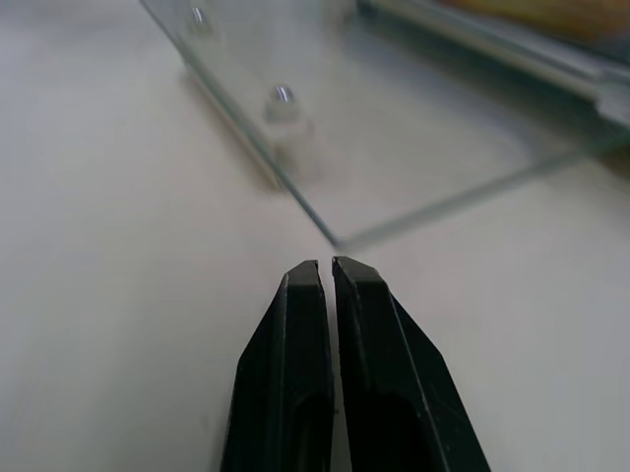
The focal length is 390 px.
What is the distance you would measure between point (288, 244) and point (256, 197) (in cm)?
2.7

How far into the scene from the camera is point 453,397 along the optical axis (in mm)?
61

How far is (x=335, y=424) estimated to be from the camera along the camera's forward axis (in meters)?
0.083

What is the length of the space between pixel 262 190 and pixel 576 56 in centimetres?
13.2

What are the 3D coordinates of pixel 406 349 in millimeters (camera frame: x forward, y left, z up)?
(65, -16, -19)

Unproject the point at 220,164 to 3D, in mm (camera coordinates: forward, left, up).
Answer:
(157, 36, 28)

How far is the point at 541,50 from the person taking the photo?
155 mm

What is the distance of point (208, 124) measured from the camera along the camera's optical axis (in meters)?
0.177

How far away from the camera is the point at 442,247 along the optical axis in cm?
12.2

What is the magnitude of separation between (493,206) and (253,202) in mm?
85

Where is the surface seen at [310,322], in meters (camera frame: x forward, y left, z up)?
(0.068, 0.000, -0.015)

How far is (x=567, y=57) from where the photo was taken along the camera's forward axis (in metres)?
0.150

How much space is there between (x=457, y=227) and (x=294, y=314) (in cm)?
7.9

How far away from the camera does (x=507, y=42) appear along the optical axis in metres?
0.163

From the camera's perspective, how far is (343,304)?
0.082 meters

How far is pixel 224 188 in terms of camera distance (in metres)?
0.147
